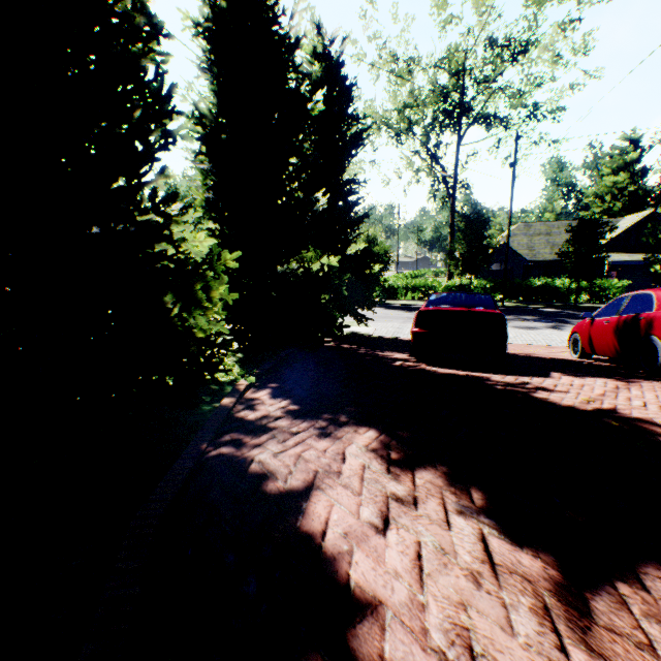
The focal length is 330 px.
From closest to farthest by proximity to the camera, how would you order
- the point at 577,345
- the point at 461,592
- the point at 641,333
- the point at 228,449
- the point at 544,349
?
the point at 461,592 → the point at 228,449 → the point at 641,333 → the point at 577,345 → the point at 544,349

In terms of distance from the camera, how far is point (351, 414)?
399 cm

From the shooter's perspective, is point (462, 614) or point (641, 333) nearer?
point (462, 614)

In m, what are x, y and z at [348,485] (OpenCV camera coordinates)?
(0.14, 1.20, 2.56)

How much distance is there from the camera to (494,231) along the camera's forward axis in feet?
244

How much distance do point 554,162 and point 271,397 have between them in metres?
91.9

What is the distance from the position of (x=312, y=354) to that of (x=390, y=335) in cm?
853

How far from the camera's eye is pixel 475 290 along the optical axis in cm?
2884

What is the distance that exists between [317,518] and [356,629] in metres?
0.72

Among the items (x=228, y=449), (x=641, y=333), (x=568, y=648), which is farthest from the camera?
(x=641, y=333)

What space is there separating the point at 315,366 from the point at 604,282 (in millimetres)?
28379

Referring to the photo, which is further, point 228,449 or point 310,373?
point 310,373

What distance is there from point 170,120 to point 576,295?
1085 inches

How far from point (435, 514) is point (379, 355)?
5793mm

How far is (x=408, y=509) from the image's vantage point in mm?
2297

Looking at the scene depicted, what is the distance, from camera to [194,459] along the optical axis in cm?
292

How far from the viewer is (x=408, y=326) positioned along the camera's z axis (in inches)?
695

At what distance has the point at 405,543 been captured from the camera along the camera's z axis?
2018 millimetres

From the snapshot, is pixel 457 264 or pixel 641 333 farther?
pixel 457 264

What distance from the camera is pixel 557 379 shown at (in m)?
5.56

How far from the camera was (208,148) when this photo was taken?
774 cm

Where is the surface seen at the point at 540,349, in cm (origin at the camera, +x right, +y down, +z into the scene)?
(728, 66, 1145)

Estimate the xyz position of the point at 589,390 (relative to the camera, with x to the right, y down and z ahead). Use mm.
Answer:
(3752, 876, 4793)
